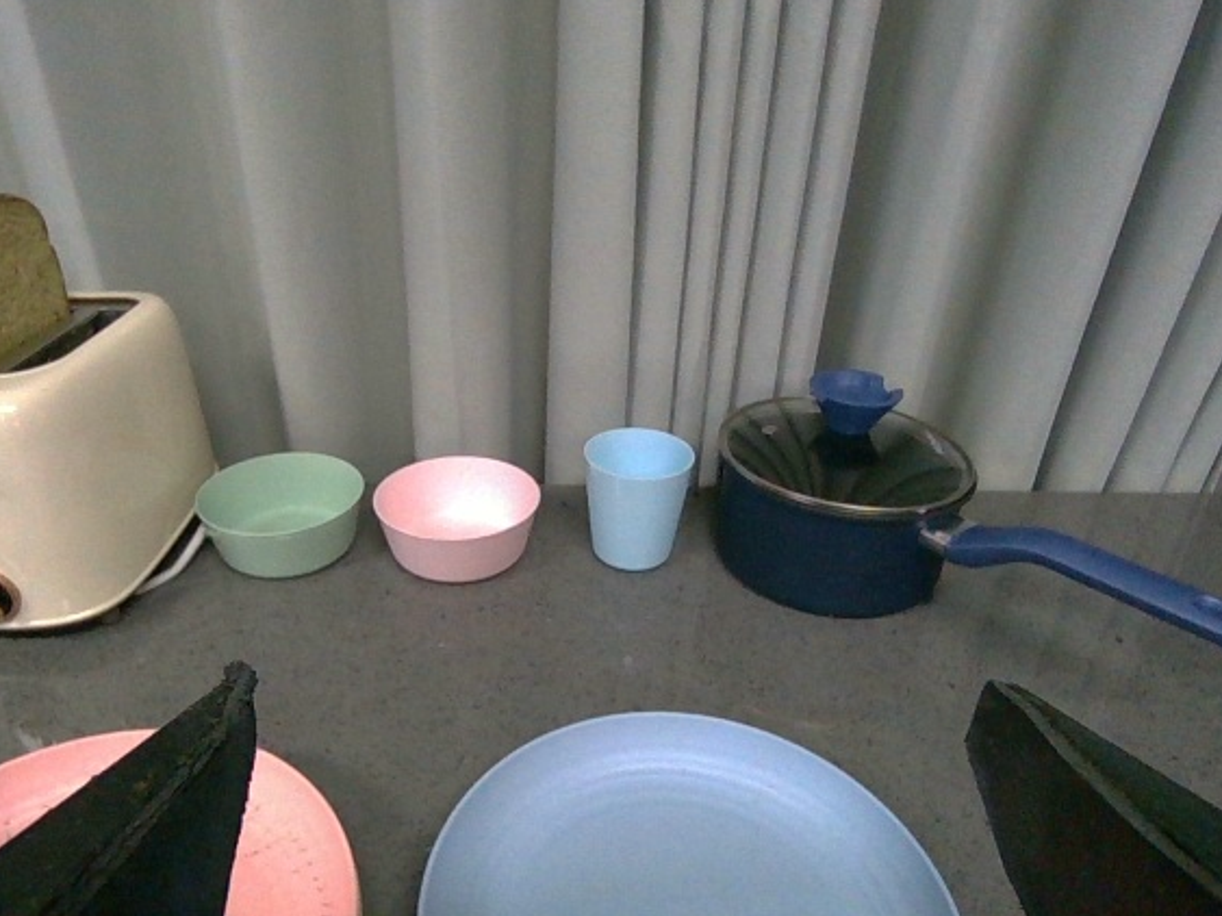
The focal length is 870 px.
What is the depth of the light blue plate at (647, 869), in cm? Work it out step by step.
Real span ≈ 22.1 cm
Edges: (428, 867), (932, 867)
Span in the image = 932 - 428 = 504 px
Distance from the camera = focal length × real span / span in the image = 870 × 22.1 / 504 = 38.1 cm
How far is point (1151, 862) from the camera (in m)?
0.07
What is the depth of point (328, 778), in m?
0.45
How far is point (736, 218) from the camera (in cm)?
59.5
